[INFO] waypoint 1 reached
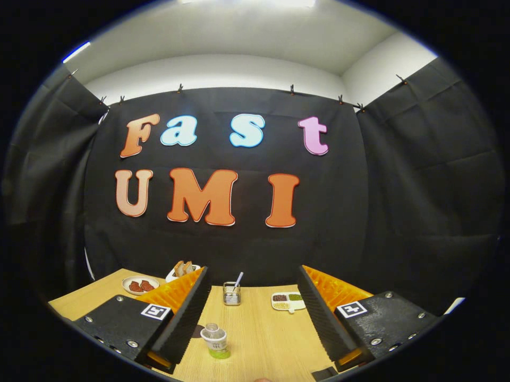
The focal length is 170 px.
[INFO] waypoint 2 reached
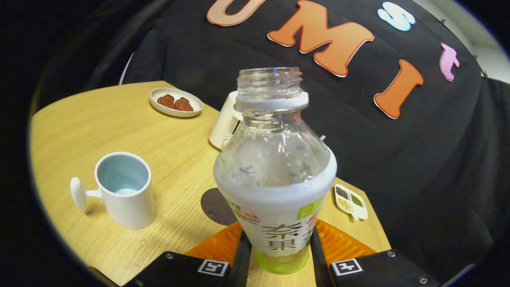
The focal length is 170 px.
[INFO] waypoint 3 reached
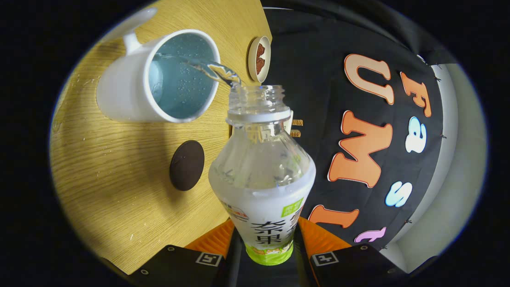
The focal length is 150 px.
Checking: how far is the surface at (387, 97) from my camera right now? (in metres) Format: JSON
{"answer_m": 0.515}

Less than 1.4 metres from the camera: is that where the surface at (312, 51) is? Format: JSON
{"answer": true}

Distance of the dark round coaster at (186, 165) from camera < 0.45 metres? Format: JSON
{"answer": true}

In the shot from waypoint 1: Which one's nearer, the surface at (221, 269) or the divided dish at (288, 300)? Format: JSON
{"answer": "divided dish at (288, 300)"}

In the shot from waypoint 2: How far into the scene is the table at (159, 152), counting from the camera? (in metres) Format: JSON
{"answer_m": 0.354}

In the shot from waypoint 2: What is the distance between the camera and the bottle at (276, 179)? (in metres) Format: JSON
{"answer_m": 0.066}

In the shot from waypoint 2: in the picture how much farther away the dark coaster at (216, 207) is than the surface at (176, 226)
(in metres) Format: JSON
{"answer_m": 0.069}

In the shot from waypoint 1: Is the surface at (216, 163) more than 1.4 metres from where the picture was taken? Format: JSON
{"answer": false}

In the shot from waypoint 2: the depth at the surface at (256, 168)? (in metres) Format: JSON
{"answer_m": 0.070}

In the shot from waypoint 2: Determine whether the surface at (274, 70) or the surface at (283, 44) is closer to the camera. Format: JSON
{"answer": "surface at (274, 70)"}

